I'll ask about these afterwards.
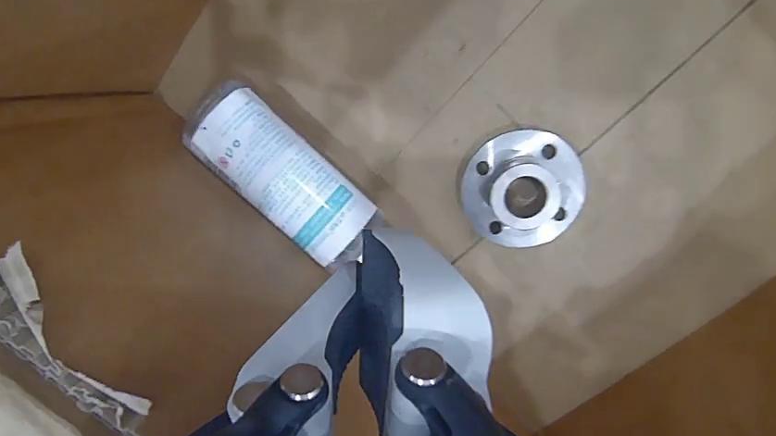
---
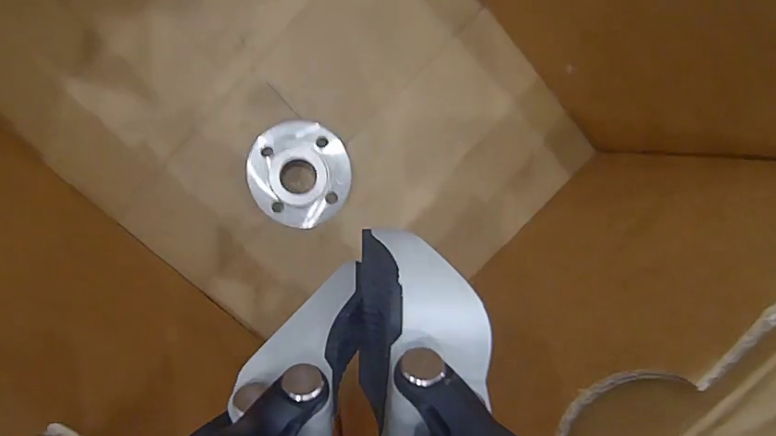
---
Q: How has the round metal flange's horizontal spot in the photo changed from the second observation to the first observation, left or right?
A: right
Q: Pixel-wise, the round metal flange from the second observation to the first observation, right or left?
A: right
